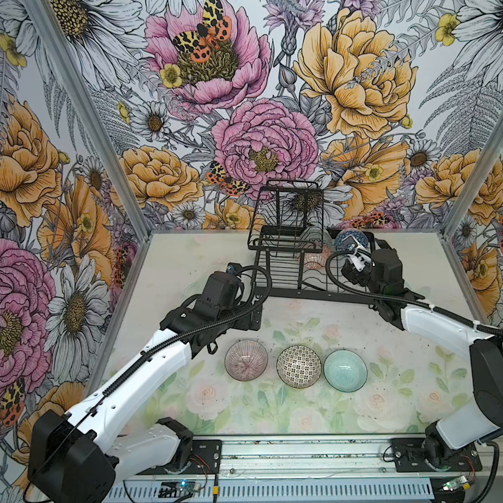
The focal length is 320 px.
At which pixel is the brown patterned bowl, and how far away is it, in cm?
(298, 366), 88.6 cm
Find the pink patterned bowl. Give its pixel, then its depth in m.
(246, 359), 0.896 m
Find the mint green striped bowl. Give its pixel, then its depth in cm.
(345, 370), 87.4 cm
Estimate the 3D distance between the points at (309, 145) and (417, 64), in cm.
35.1
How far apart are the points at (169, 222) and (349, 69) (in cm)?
82.3
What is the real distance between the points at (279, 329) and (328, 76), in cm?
73.1
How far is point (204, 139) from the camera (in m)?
0.990
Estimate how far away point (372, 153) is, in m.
1.030
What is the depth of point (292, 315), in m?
1.009
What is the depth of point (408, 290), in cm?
72.0
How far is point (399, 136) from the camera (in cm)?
98.9
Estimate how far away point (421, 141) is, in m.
1.002
